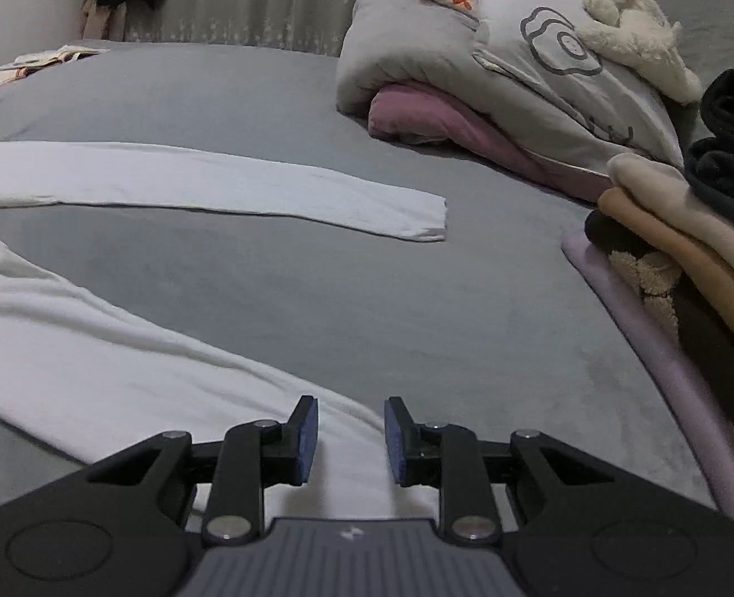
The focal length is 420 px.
**Question:** I wonder if the point at (171, 40) is further away from the camera than the point at (182, 56). Answer yes or no.
**Answer:** Yes.

**Question:** How far are the point at (26, 220) and the point at (140, 500) from each other? Roughly is fine.
**Answer:** 34 centimetres.

**Question:** i need the depth for the point at (26, 220)
Roughly is fine.
**Answer:** 26 centimetres.

**Question:** Depth estimate for the point at (140, 500), please. Roughly is fine.
**Answer:** 5 centimetres.

